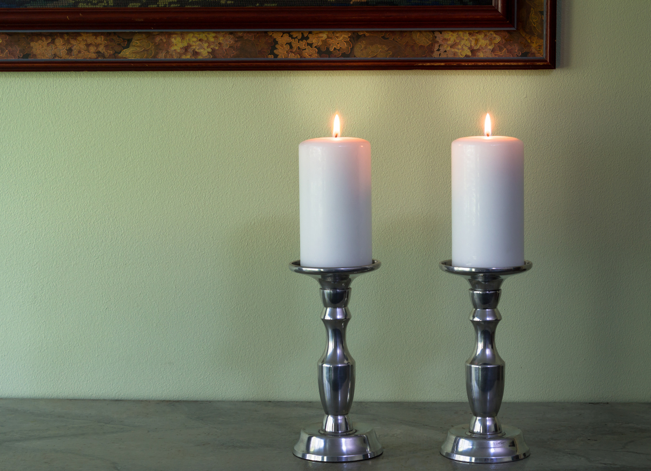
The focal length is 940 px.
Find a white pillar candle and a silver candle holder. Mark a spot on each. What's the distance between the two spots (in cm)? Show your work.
White pillar candle: at (487, 201), depth ≈ 98.3 cm
Silver candle holder: at (337, 376), depth ≈ 101.2 cm
Offset in the image plane ≈ 24.6 cm
Depth offset = 101.2 − 98.3 = 2.9 cm
Straight-line distance = √(offset in the image plane² + depth offset²) = √(24.6² + 2.9²) = 24.8 cm
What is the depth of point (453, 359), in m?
1.224
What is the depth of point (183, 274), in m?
1.230
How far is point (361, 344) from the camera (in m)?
1.231
